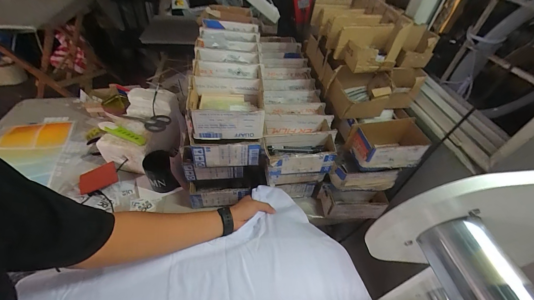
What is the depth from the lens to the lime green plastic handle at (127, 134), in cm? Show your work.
Opposite edges: (105, 127), (145, 143)
Physical size parallel to the image plane ≈ 12.2 cm
Size in pixels = sqrt((145 - 105)^2 + (143 - 127)^2) = 43 px
Focal length ≈ 240 px
Distance = focal length * physical size / size in pixels = 240 * 12.2 / 43 = 68.1 cm
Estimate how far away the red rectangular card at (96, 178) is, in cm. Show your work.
Opposite edges: (78, 186), (116, 170)
Physical size parallel to the image plane ≈ 11.8 cm
Size in pixels = sqrt((116 - 78)^2 + (186 - 170)^2) = 41 px
Distance = focal length * physical size / size in pixels = 240 * 11.8 / 41 = 69.1 cm
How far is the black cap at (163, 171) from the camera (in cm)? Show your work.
Opposite edges: (153, 151), (167, 192)
Physical size parallel to the image plane ≈ 12.4 cm
Size in pixels = sqrt((167 - 153)^2 + (192 - 151)^2) = 43 px
Distance = focal length * physical size / size in pixels = 240 * 12.4 / 43 = 69.2 cm
